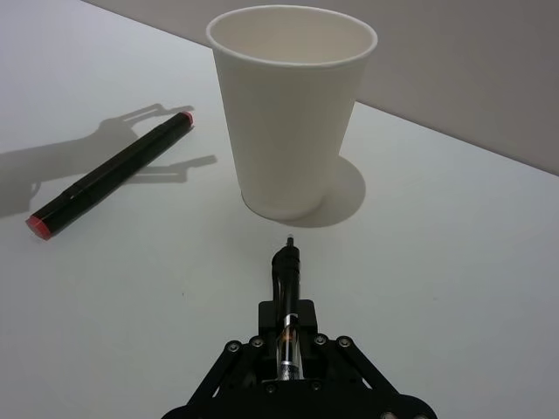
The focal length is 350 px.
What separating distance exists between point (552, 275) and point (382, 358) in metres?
0.138

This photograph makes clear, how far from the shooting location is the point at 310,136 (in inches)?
7.41

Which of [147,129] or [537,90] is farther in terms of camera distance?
[147,129]

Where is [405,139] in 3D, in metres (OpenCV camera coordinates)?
(0.121, -0.067, 0.323)

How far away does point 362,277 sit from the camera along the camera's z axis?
22.4 cm

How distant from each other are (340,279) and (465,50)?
0.701 ft

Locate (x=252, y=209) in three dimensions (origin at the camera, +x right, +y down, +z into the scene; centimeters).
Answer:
(-1.8, 0.0, 25.3)

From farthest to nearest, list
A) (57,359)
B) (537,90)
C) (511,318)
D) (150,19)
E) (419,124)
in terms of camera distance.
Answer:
(150,19), (419,124), (537,90), (511,318), (57,359)

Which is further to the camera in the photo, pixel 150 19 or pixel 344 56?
pixel 150 19

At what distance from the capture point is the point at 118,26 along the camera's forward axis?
1.597 feet

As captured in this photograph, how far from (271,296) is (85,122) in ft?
0.840

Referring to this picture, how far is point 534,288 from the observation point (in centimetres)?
22.2

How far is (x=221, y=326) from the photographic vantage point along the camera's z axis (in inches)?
7.71

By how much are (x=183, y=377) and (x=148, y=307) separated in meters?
0.047

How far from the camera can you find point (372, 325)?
0.202 metres

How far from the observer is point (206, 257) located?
0.228m

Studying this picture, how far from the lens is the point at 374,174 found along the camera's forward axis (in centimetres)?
29.1
